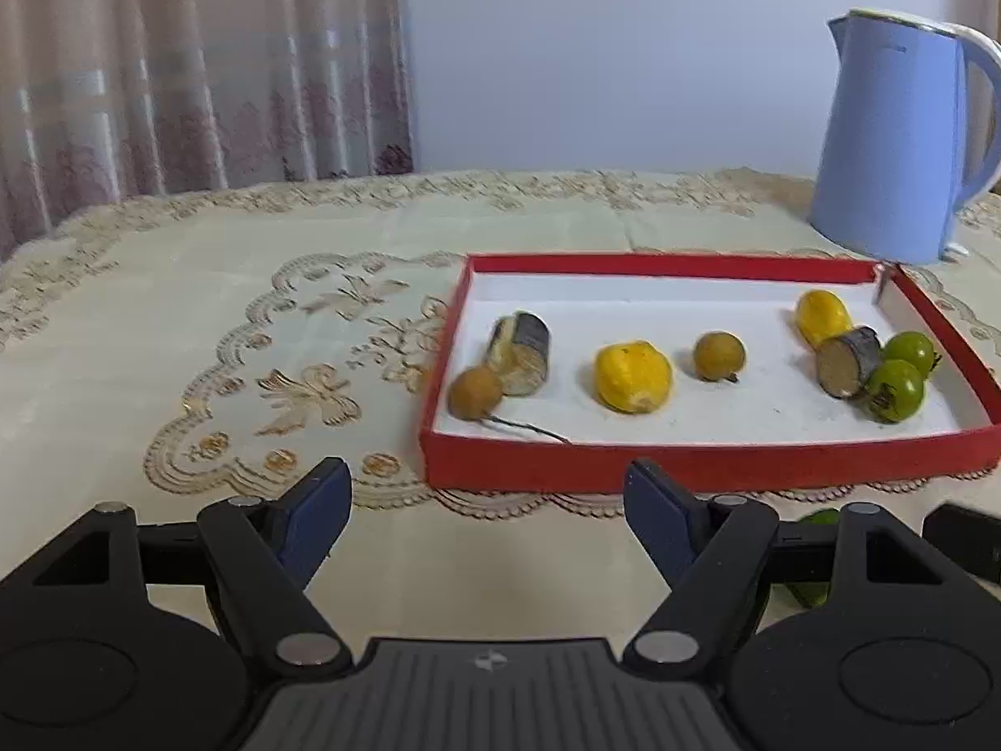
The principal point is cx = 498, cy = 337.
Query: Using a camera-centered coordinate system with x right, y down, z forward, where is the blue electric kettle, in centimetres?
Result: 36.9, -12.7, 45.9
